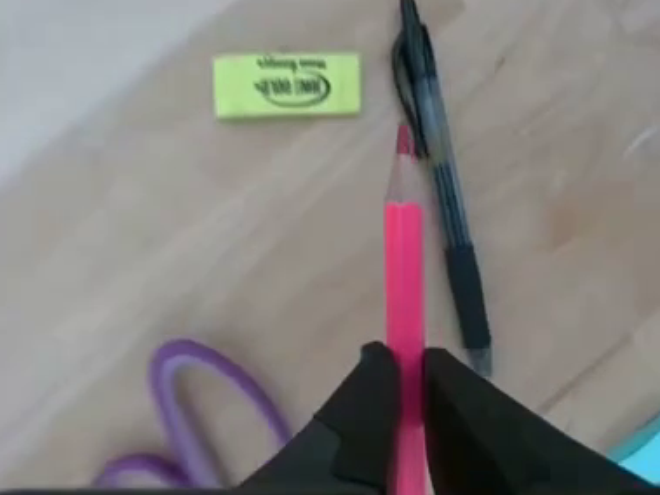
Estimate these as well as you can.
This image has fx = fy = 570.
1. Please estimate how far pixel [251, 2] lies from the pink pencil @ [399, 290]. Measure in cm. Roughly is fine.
roughly 14 centimeters
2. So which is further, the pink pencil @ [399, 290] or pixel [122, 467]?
pixel [122, 467]
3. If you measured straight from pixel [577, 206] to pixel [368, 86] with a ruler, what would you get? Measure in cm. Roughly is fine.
roughly 9 centimeters
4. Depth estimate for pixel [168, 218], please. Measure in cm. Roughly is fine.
roughly 20 centimeters
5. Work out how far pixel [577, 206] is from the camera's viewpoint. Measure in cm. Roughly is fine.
roughly 21 centimeters
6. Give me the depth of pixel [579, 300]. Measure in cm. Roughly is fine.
roughly 21 centimeters
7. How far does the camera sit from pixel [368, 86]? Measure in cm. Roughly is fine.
roughly 20 centimeters
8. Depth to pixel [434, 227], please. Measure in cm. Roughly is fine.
roughly 21 centimeters
